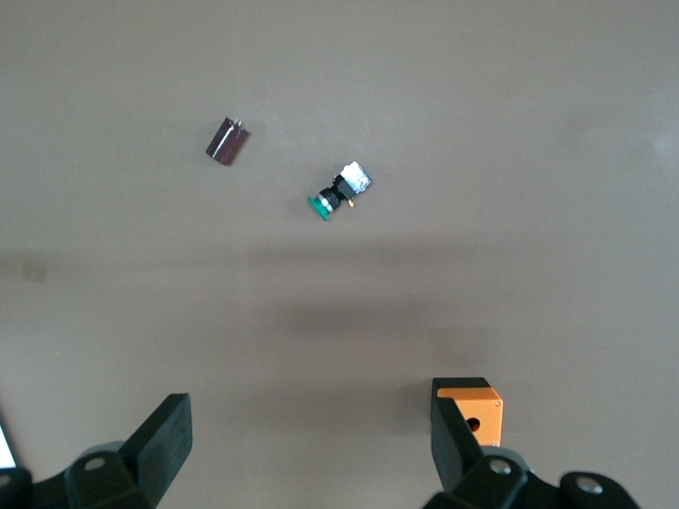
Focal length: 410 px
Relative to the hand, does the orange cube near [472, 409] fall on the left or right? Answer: Right
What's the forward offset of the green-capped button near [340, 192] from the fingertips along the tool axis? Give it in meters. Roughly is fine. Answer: Approximately 0.36 m
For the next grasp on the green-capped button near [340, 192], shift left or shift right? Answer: Right
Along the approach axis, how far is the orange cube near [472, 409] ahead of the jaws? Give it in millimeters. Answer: Approximately 346 mm
